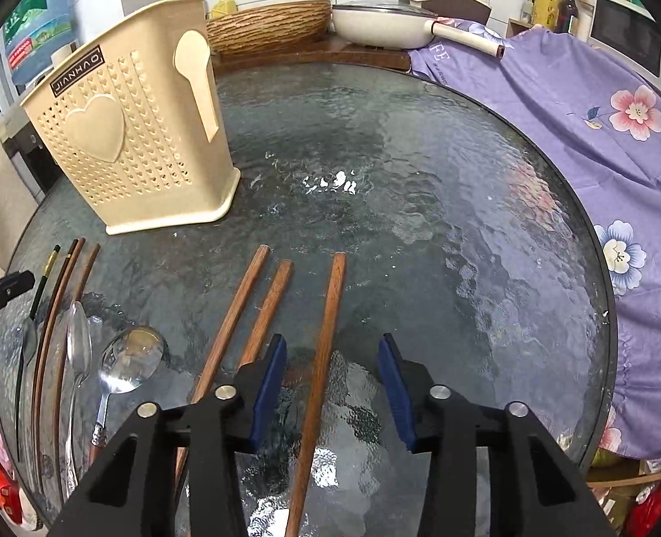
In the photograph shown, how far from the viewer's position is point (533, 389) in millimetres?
112

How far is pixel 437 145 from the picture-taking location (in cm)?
24.0

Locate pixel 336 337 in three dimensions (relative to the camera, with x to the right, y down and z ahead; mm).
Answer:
(3, 36, 139)

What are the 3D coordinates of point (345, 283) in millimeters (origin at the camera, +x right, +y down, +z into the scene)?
(8, 9, 156)

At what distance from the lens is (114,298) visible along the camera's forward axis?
0.507ft

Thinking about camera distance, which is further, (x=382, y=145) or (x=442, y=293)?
(x=382, y=145)

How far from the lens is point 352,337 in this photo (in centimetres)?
13.9

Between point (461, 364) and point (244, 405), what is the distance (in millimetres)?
110

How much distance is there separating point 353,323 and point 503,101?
2.043 ft

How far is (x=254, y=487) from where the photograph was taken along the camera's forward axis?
0.312ft

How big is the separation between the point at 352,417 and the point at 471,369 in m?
0.067

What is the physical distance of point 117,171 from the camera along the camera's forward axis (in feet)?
0.457

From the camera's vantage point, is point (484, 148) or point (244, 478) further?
point (484, 148)

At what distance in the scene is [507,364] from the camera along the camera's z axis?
0.403 ft

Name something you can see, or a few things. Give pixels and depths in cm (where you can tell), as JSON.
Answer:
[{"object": "purple flowered cloth", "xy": [598, 117]}, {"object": "holder", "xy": [132, 134], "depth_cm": 11.8}, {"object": "brown chopstick", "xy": [327, 339], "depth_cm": 13.3}]

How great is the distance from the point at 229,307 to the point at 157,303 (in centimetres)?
5.5

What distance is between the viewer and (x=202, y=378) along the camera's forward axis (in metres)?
0.120
